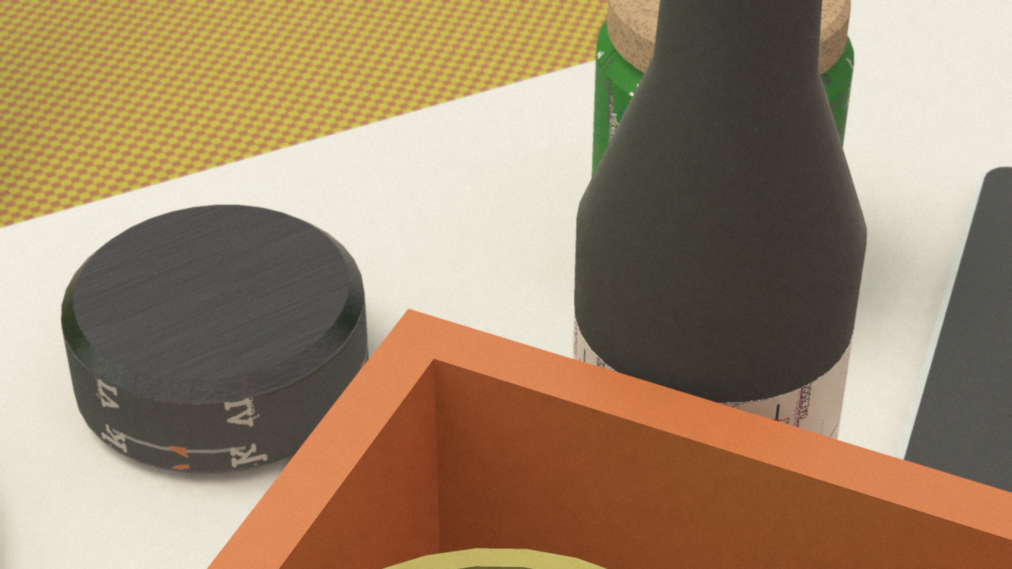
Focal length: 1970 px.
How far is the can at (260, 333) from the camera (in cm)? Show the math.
Actual span ≈ 8.2 cm
Edge pixels: (66, 355), (366, 322)
Span in pixels = √((366 - 66)² + (355 - 322)²) = 302 px
Depth = focal length · actual span / span in pixels = 1970 · 8.2 / 302 = 53.5 cm
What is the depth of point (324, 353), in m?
0.536
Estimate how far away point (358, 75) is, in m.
2.067
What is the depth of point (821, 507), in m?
0.380
